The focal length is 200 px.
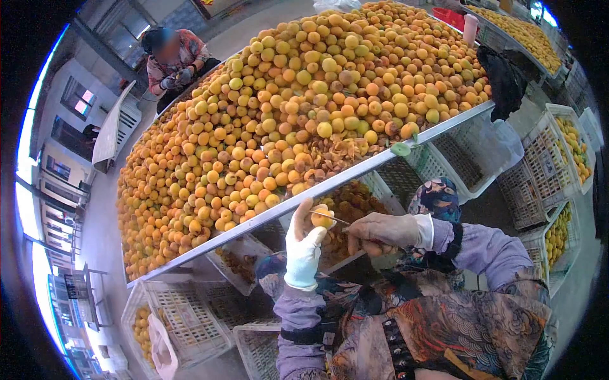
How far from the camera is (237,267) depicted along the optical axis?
0.919 metres

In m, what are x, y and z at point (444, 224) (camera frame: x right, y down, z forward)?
(0.229, 0.052, 0.279)

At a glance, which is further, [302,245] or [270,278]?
[270,278]

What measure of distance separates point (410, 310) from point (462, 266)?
125 mm

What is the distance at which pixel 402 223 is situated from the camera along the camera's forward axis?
11.57 inches

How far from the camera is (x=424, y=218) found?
292mm

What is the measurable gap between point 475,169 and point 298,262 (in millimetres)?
952

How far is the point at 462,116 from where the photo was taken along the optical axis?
407 mm

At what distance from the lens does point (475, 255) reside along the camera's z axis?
23.5cm

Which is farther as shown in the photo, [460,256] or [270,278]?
[270,278]

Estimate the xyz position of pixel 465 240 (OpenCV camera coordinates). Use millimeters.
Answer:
(261, 79, 250)

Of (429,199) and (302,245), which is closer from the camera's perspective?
(302,245)

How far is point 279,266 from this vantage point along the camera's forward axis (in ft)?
1.372

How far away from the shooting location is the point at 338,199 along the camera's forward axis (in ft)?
2.635

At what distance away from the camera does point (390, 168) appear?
89.4 centimetres

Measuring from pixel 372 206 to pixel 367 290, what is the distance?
1.262ft

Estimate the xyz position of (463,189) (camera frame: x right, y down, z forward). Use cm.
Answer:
(52.7, -1.9, 53.4)

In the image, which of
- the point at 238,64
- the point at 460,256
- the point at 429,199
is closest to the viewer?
the point at 460,256

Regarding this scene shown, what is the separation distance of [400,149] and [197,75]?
121.2 cm

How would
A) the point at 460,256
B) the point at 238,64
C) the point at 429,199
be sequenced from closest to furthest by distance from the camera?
the point at 460,256 < the point at 429,199 < the point at 238,64

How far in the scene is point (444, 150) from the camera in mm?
838

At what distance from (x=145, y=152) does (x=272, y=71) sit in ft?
2.120

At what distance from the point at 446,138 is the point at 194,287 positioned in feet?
4.731
